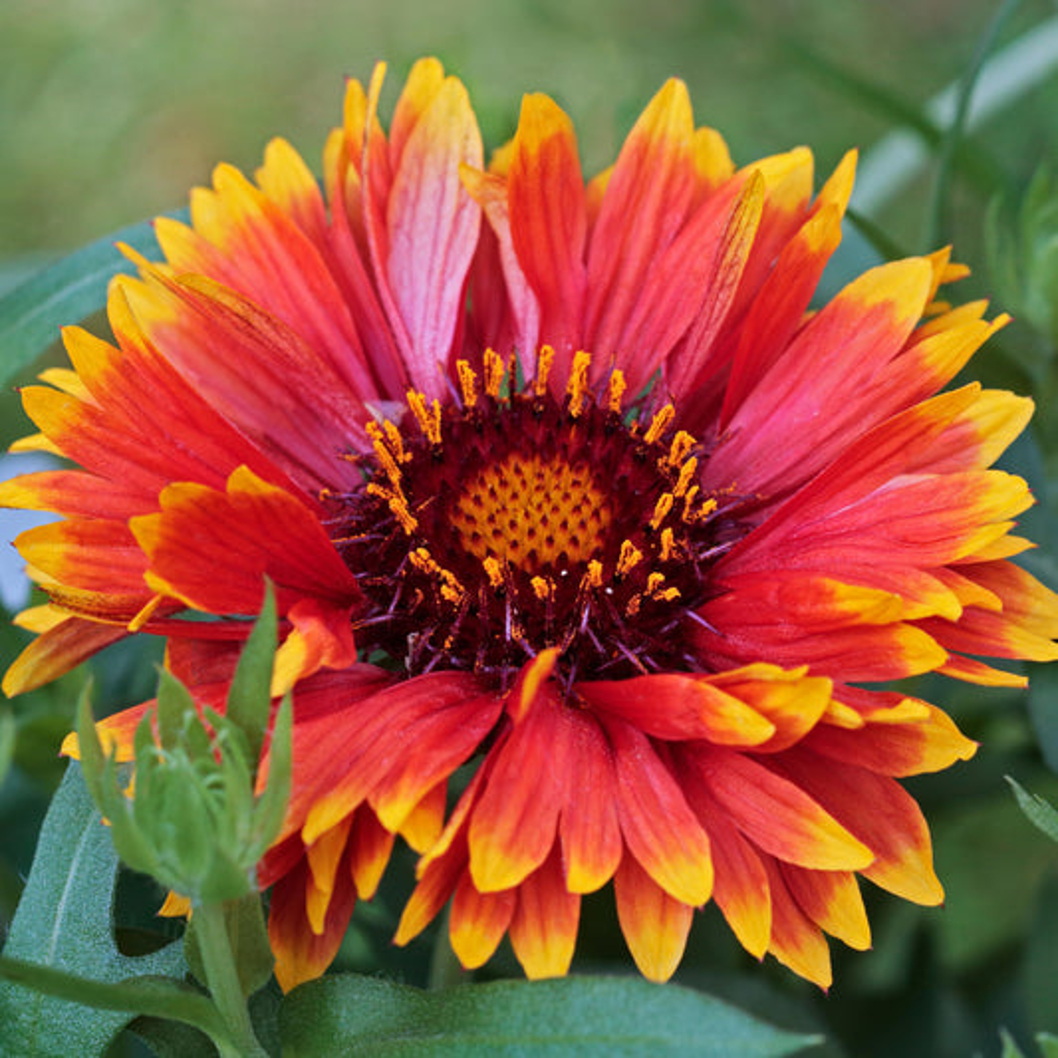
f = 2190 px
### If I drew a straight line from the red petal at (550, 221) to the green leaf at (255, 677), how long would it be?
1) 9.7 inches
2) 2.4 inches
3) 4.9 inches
2)

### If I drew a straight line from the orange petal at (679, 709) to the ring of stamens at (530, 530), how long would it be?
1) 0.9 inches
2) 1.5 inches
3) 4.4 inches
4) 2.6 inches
2)

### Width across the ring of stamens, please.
1.1 inches.

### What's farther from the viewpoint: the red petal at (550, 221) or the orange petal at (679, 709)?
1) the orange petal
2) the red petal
2)

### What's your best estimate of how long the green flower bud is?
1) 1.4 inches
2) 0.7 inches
2)

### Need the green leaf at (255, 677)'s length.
0.4 inches.

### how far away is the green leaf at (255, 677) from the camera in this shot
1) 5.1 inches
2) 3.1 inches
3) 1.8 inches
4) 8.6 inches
1)

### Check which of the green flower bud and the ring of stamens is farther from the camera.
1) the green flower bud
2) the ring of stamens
2)

